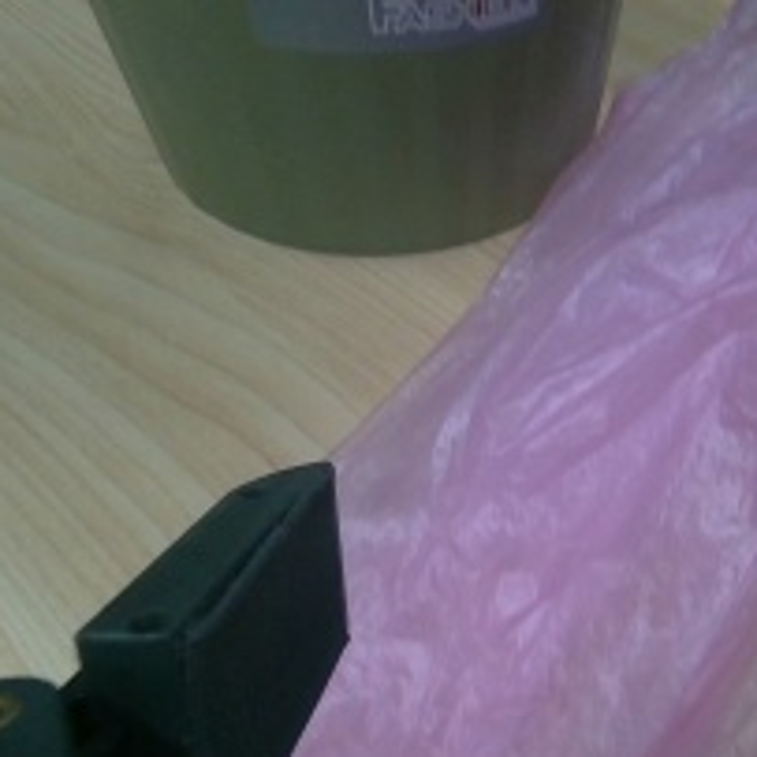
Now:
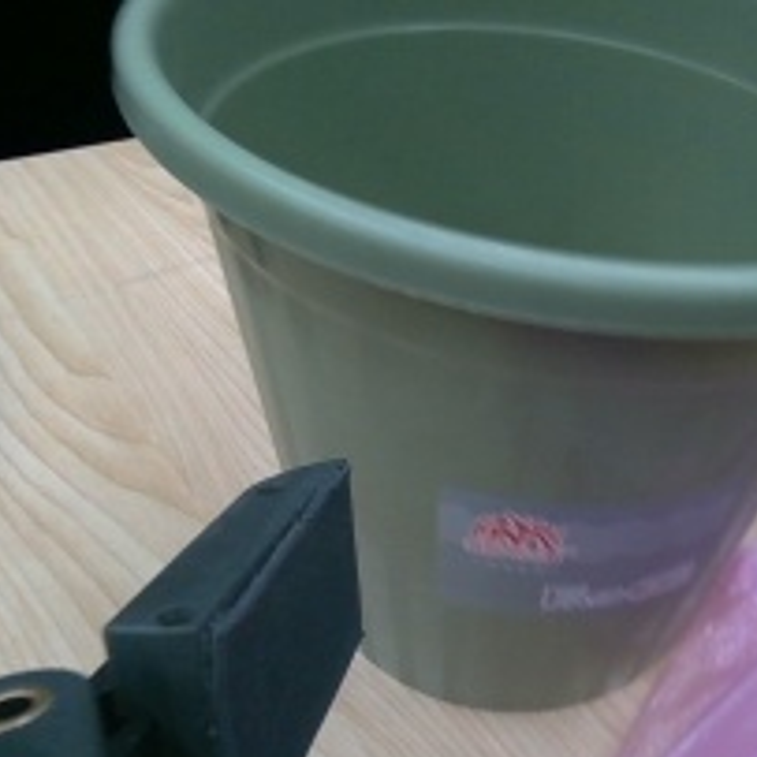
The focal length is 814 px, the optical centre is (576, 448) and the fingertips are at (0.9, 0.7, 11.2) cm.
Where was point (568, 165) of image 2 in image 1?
out of view
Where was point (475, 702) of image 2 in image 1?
[352, 251]
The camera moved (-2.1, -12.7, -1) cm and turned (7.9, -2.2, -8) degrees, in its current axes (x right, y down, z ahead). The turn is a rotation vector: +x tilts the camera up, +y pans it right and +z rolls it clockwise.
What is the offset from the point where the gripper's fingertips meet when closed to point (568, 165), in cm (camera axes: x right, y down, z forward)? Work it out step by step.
Same point in image 1: out of view, so can't triangulate
Depth by eye: about 29.9 cm
Right of the camera = (x - centre x) * depth / focal length = (568 - 576) * 29.9 / 814 = -0.3 cm
Down from the camera = (y - centre y) * depth / focal length = (165 - 448) * 29.9 / 814 = -10.4 cm
From the fingertips = (right, down, depth) - fingertips = (-0.3, -10.4, 29.9) - (0.9, 0.7, 11.2) = (-1.2, -11.1, 18.7) cm
Between the fingers? no
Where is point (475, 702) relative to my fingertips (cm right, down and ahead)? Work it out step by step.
Same point in image 1: (352, 251)
Lens distortion: small
Without the rotation = (352, 251) rotated by (-7.9, 2.2, 8) degrees = (411, 342)
Disparity in y = 342 - 702 = -360 px
Pixels from centre = 342 - 448 = -106 px
Depth = (focal length * move down - pixels from centre * move ahead) / disparity = (814 * (-12.7) - (-106) * (-1)) / (-360) = (-10337.8 - 106) / (-360) = -10443.8 / (-360) = 29.0 cm
Right of the camera = (x - centre x) * depth / focal length = (475 - 576) * 29.0 / 814 = -3.6 cm
Down from the camera = (y - centre y) * depth / focal length = (702 - 448) * 29.0 / 814 = 9.0 cm
From the fingertips = (right, down, depth) - fingertips = (-3.6, 9.0, 29.0) - (0.9, 0.7, 11.2) = (-4.5, 8.3, 17.8) cm
Between the fingers? no
